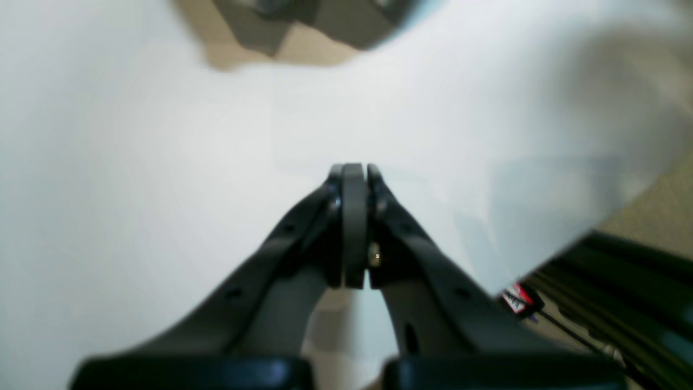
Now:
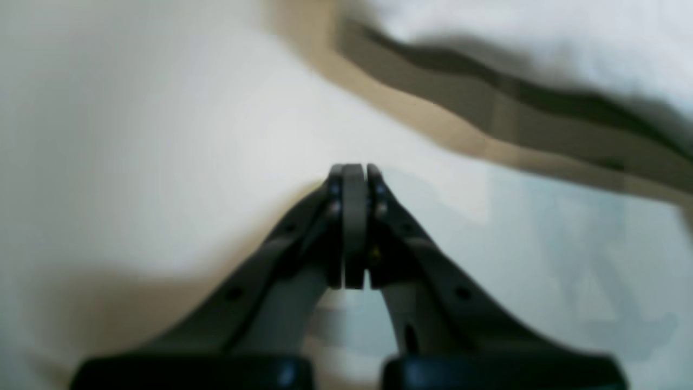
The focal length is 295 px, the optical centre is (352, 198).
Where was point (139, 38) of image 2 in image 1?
out of view
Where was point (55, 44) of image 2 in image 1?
out of view
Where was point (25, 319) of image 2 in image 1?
out of view
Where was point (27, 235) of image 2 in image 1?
out of view
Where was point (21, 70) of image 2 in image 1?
out of view
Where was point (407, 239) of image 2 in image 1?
on the gripper
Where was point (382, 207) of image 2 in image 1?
on the gripper
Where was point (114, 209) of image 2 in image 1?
out of view
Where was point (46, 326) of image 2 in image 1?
out of view
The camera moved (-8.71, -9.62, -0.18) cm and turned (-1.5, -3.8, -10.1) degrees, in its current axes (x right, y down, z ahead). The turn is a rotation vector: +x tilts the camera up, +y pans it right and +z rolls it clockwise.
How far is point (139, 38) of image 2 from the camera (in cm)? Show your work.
Same point in image 1: out of view, so can't triangulate
Depth ≈ 13.5 cm
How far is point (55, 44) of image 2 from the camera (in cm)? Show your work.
Same point in image 1: out of view, so can't triangulate
Depth ≈ 14.3 cm
